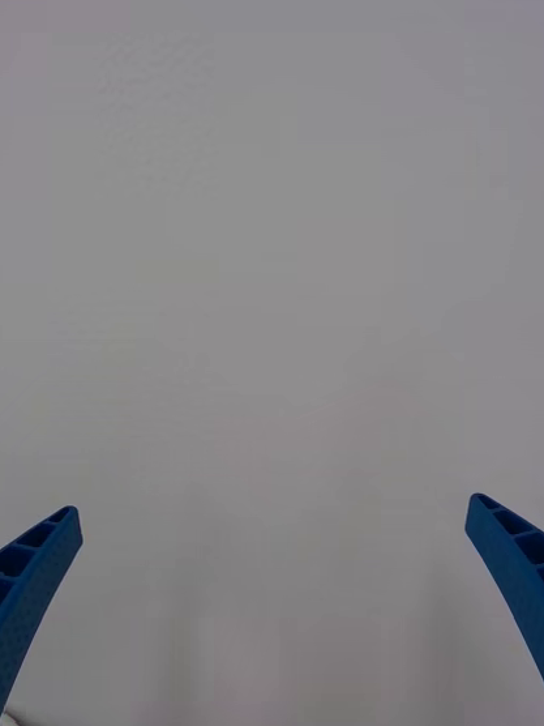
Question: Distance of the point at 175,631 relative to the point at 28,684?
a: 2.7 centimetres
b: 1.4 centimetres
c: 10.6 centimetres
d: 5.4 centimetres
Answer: c

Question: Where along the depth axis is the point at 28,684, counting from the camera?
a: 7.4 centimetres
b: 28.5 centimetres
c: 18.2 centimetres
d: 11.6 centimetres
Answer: b

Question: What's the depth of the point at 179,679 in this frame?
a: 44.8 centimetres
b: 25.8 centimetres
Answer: b

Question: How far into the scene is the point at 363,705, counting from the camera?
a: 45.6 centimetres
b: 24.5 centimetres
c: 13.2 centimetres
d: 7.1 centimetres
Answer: b

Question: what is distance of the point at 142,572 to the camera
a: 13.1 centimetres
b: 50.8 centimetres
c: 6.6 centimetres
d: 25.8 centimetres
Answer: d

